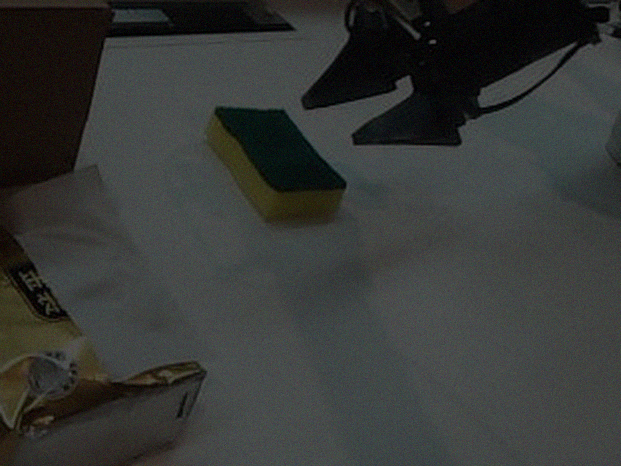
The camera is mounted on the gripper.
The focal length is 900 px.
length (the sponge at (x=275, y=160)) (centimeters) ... 12.0
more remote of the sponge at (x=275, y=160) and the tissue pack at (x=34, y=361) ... sponge
